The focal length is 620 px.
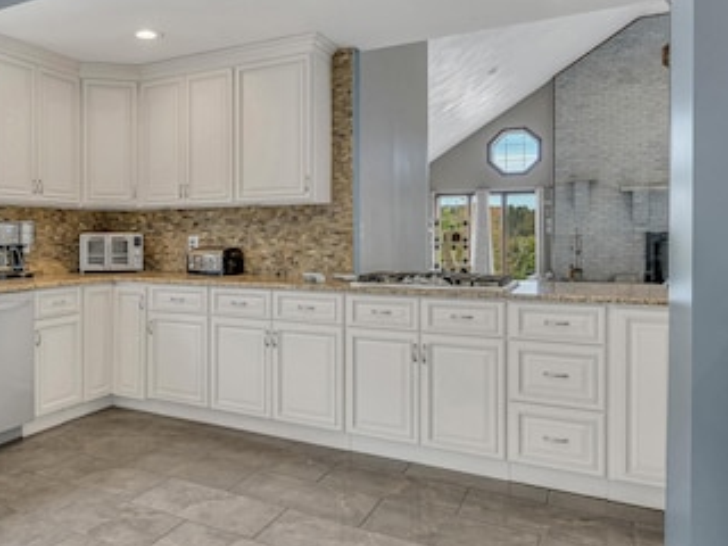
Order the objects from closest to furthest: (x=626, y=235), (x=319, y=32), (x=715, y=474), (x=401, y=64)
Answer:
(x=715, y=474), (x=319, y=32), (x=401, y=64), (x=626, y=235)

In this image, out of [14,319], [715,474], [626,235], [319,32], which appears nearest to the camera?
[715,474]

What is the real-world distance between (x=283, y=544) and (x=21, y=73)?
3.13m

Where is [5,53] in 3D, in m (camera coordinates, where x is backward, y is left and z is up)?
(-3.38, 2.19, 1.35)

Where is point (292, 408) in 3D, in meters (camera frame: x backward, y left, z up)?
(-3.55, 0.43, -0.76)

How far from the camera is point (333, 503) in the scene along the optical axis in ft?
9.18

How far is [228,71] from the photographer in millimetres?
3960

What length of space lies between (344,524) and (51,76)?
3.25 metres

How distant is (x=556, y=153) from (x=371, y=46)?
7.83 metres

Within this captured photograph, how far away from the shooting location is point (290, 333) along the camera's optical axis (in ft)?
11.6

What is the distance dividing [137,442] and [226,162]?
1.84 m

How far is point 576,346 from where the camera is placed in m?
3.06

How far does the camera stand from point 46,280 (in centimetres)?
351

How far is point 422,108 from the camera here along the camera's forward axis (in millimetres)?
5776

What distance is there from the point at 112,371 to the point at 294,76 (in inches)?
88.2

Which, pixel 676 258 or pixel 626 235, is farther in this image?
pixel 626 235

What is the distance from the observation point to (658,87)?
1078cm

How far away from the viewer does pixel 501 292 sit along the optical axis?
10.6 feet

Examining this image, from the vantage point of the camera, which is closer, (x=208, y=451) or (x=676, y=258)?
(x=676, y=258)

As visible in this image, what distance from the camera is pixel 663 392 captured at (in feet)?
9.71

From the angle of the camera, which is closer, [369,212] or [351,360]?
[351,360]

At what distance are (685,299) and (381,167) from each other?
9.03 ft

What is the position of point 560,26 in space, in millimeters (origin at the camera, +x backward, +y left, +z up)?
(-7831, -2165, 2888)
